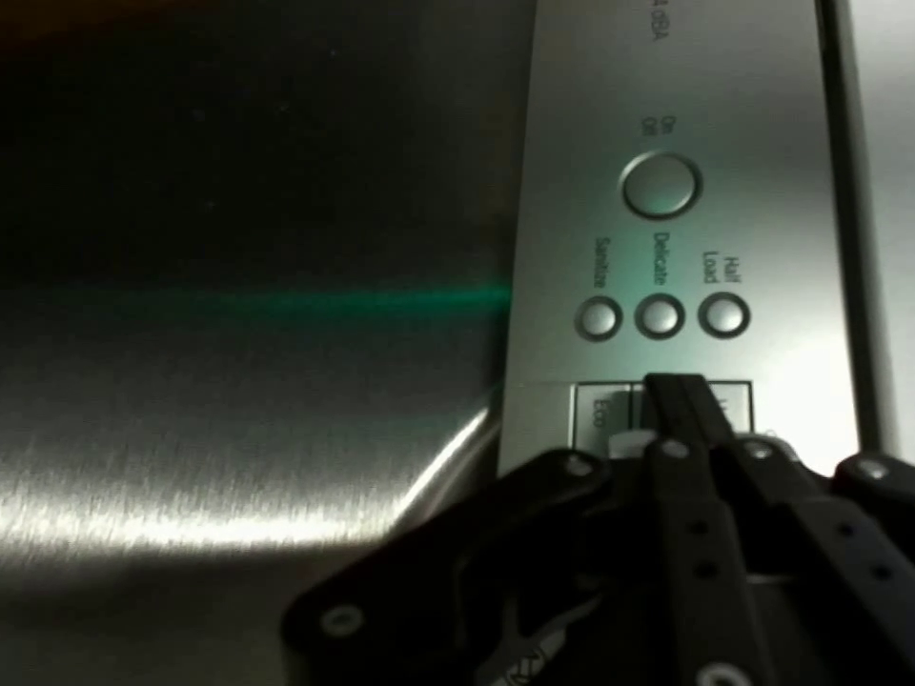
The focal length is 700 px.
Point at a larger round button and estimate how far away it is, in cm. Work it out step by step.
Location: (660, 179)
Opposite edges: (623, 186), (697, 186)
Apparent size = 697 − 623 = 74 px
True size ≈ 2.1 cm
Distance = focal length × true size / apparent size = 700 × 2.1 / 74 = 19.9 cm
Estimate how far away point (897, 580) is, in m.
0.086
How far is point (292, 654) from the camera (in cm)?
7.9
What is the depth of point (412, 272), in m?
0.228
